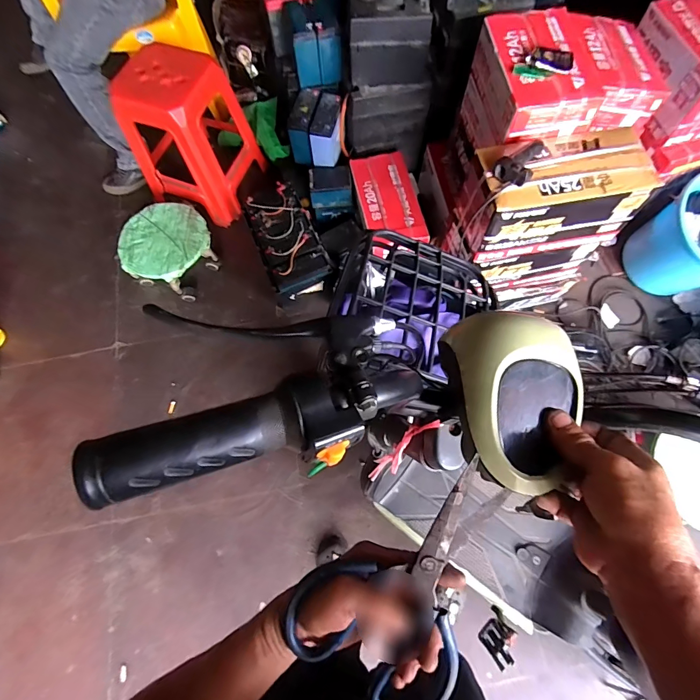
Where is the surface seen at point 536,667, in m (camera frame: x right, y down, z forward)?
(0.496, 0.845, 1.041)

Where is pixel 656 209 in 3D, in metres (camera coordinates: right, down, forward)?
(0.992, -0.455, 1.265)

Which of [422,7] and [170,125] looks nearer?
[422,7]

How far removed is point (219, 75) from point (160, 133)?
14.70 inches

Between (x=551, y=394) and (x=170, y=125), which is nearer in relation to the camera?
(x=551, y=394)

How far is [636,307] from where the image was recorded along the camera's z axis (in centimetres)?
136.0

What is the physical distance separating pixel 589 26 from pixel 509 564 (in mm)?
1365

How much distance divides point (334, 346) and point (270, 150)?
58.02 inches

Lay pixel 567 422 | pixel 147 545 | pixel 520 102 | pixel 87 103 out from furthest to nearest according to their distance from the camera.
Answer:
pixel 87 103, pixel 147 545, pixel 520 102, pixel 567 422

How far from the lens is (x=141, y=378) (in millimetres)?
1443

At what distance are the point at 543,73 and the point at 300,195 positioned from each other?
0.90 m

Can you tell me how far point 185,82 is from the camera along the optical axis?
1.20 meters

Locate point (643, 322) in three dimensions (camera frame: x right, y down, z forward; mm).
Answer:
(1004, -93, 1338)

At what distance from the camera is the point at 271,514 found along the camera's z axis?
46.16 inches

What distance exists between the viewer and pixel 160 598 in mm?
1119

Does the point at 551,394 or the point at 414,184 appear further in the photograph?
the point at 414,184

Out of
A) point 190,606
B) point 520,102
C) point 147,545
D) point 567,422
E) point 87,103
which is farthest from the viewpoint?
point 87,103

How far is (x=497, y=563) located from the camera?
0.87 m

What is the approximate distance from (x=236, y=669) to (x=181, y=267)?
1236 mm

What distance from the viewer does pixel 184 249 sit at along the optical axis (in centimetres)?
132.2

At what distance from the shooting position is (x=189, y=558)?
1142 millimetres

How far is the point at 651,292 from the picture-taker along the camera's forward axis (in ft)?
4.44

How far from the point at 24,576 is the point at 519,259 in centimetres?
167.8
